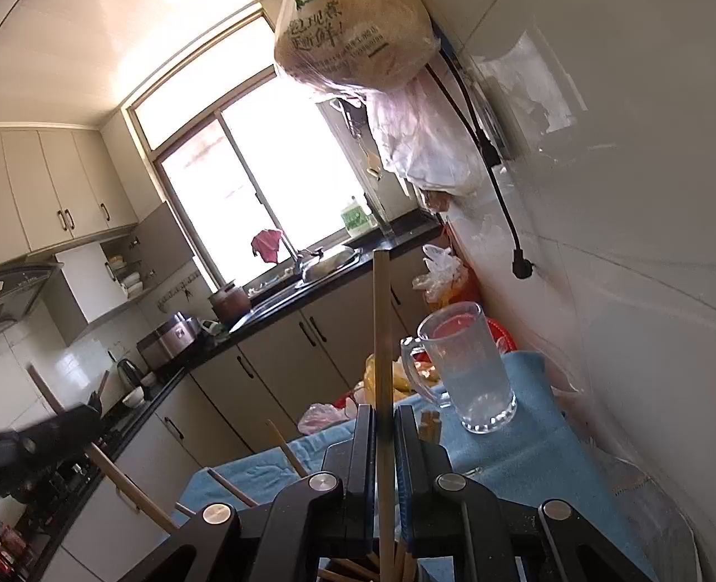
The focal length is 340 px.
Q: How far into the scene is the surface at (344,314), counting from the camera? Answer in metres.
A: 1.48
Q: Between the surface at (569,517) and the surface at (188,277), what's the distance? Answer in metres.
A: 2.30
Q: From the camera, how far is the surface at (218,136)? Answer in metres.
A: 1.90
